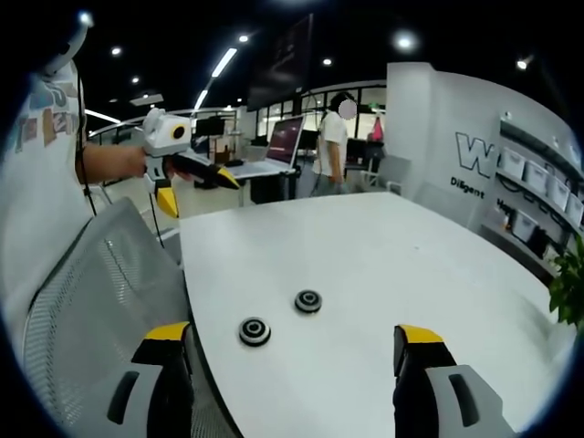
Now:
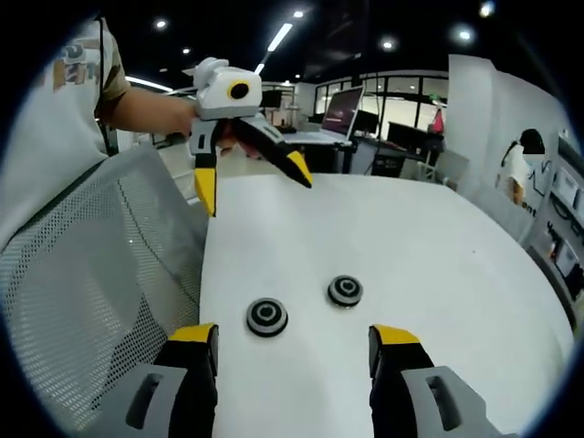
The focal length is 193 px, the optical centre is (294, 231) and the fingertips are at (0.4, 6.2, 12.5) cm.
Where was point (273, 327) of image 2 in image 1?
[261, 337]
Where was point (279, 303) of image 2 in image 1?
[262, 319]
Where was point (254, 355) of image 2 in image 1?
[248, 362]
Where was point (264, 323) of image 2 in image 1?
[253, 335]
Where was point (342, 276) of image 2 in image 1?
[304, 290]
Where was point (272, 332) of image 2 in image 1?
[260, 342]
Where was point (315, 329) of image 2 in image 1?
[291, 334]
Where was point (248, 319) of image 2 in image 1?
[241, 334]
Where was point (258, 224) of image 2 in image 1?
[225, 257]
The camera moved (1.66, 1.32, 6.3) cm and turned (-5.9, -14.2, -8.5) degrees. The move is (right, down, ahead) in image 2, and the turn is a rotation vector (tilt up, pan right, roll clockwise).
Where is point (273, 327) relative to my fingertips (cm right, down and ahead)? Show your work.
Same point in image 1: (261, 337)
Lens distortion: too large to triangulate
Estimated depth ≈ 17.5 cm
Right of the camera ≈ -2.0 cm
Down from the camera ≈ 9.5 cm
From the fingertips = (right, down, depth) − fingertips = (-2.0, 9.5, 17.5) − (0.4, 6.2, 12.5) = (-2.4, 3.3, 5.0) cm
Would closing now pinch that exact spot? no
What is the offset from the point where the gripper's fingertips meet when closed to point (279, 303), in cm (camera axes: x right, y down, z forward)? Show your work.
Same point in image 1: (262, 319)
Lens distortion: too large to triangulate
Estimated depth ≈ 19.8 cm
Right of the camera ≈ -1.6 cm
Down from the camera ≈ 7.7 cm
From the fingertips = (right, down, depth) − fingertips = (-1.6, 7.7, 19.8) − (0.4, 6.2, 12.5) = (-2.0, 1.5, 7.3) cm
Would closing now pinch that exact spot? no
